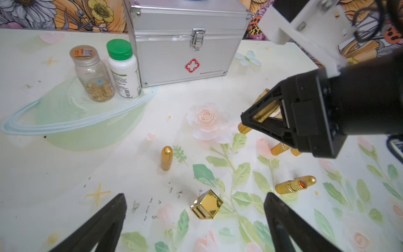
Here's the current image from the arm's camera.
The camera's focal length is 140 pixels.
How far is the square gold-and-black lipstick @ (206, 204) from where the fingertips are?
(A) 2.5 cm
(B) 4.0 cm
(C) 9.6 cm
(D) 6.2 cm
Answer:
(C) 9.6 cm
